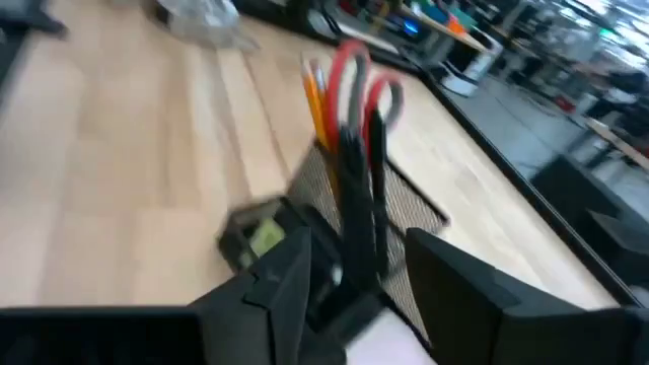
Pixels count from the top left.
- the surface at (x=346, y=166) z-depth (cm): 22.3
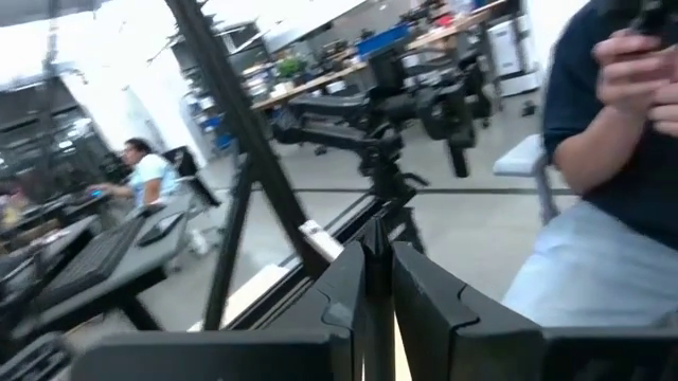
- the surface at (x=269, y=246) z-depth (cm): 278.7
